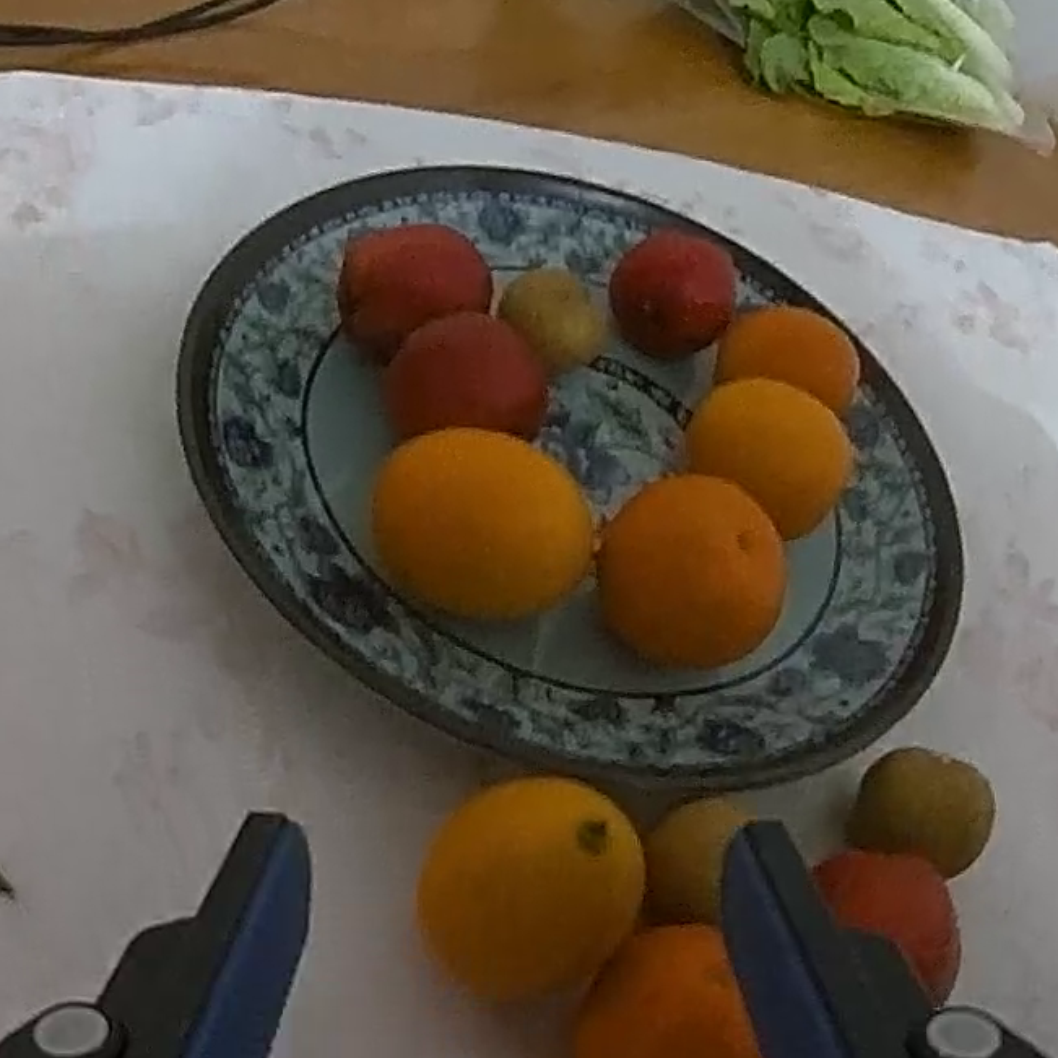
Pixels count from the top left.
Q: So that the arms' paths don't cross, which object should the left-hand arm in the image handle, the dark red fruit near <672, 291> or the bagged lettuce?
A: the dark red fruit
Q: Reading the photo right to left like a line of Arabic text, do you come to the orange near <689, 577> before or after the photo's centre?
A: before
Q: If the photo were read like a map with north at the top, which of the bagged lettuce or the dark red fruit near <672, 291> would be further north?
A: the bagged lettuce
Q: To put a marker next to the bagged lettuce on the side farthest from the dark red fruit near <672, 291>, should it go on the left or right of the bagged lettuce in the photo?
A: right
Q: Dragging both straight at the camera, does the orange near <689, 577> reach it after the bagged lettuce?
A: no
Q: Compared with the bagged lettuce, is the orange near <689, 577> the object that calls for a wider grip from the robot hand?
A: no
